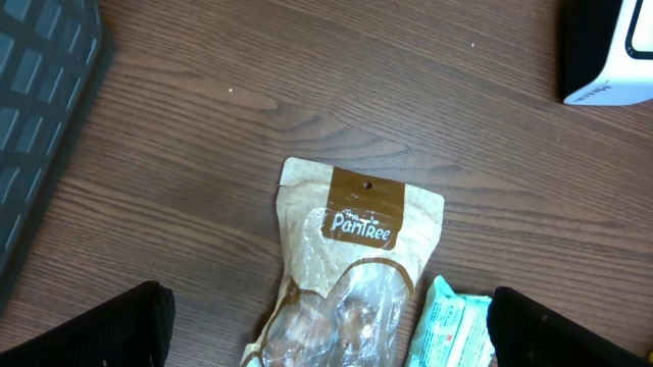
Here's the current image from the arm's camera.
In the camera's frame, what displacement brings the teal packet seen at column 455, row 326 to where the scanner seen at column 612, row 51 is? Give left/right, up/down and forward/back.
Answer: Right by 4.9 in; up by 9.2 in; back by 0.6 in
left or right: gripper position relative to the pouch seen at column 351, row 266 in the image?
Answer: Left
